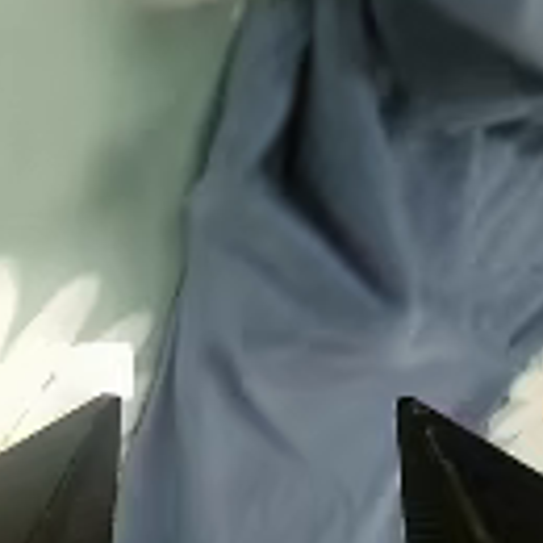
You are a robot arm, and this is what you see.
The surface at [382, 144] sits 0.243 metres from the camera.
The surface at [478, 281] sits 0.322 metres from the camera.
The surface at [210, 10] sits 0.190 metres from the camera.
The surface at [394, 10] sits 0.224 metres from the camera.
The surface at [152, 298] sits 0.214 metres from the camera.
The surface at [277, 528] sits 0.301 metres from the camera.
